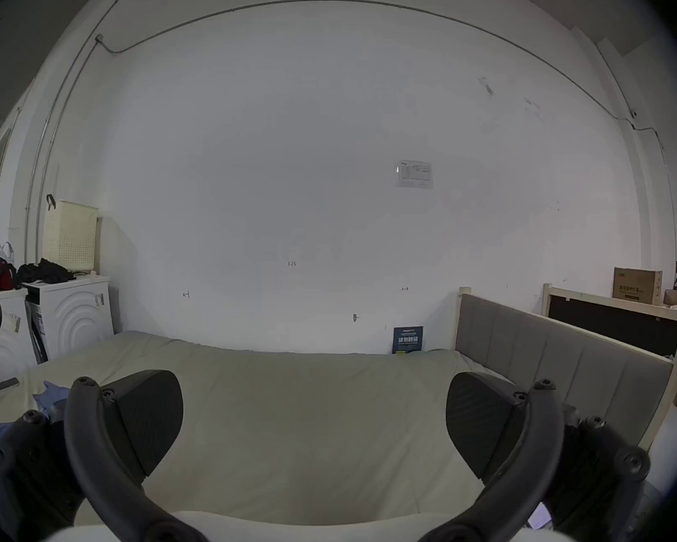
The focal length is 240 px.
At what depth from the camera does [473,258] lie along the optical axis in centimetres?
128.1

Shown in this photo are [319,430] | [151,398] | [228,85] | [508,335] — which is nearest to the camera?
[151,398]

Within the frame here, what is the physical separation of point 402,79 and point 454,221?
99.7 centimetres

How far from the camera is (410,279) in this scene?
4.168 ft

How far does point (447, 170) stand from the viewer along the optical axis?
4.077 ft

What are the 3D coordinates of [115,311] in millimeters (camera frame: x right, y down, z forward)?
(-1585, 318, 1171)

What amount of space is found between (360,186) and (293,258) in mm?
531

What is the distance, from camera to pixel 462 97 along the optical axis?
1.218 m

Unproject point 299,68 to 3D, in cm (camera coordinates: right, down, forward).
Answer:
(-21.8, -131.2, 115.2)

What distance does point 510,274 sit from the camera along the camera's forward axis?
4.277ft

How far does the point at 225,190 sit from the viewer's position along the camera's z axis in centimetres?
117.7

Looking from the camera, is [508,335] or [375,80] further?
[375,80]

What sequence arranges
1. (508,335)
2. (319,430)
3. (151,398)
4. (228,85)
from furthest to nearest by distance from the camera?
(228,85), (508,335), (319,430), (151,398)

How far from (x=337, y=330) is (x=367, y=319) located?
17.2 centimetres

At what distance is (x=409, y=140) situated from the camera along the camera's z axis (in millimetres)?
1222

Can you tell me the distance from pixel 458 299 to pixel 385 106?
121.8 cm

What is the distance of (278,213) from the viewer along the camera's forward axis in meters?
1.204

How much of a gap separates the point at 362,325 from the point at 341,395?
50.8cm

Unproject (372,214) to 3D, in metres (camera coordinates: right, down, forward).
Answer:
(0.185, -0.300, 1.237)

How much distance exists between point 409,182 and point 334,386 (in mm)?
1096

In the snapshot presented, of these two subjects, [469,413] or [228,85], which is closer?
[469,413]

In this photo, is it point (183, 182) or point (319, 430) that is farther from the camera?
point (183, 182)

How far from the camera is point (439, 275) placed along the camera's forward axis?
127.7 cm
